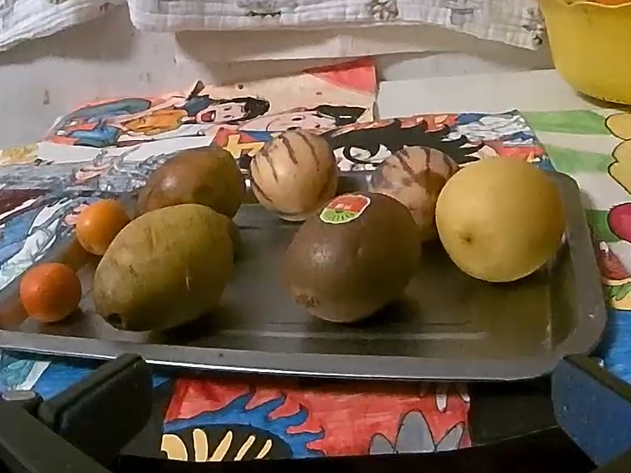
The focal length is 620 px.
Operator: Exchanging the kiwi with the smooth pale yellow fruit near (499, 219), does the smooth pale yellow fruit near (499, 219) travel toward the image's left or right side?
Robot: left
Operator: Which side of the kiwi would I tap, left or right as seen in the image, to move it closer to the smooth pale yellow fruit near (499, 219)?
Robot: left
